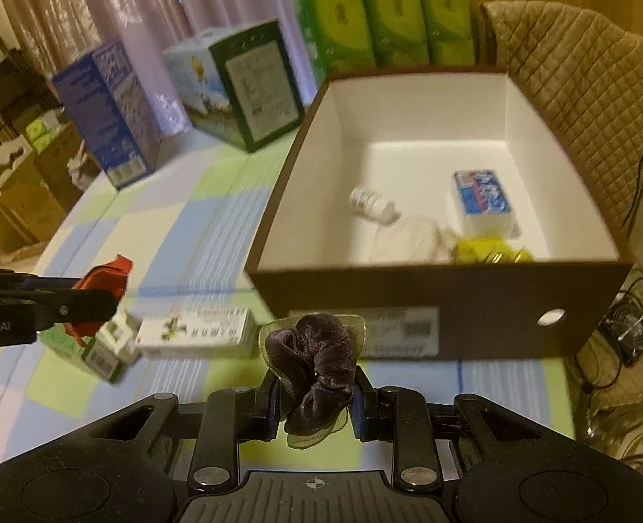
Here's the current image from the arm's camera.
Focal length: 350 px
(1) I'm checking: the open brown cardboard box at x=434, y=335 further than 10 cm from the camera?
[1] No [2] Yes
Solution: 2
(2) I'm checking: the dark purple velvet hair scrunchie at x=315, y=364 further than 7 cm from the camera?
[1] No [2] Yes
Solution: 2
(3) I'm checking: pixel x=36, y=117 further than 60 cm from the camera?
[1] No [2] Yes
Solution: 2
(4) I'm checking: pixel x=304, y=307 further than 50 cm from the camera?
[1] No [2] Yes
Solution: 1
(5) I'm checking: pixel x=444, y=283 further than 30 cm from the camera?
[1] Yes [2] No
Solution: 2
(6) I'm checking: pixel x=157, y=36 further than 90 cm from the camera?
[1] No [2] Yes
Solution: 2
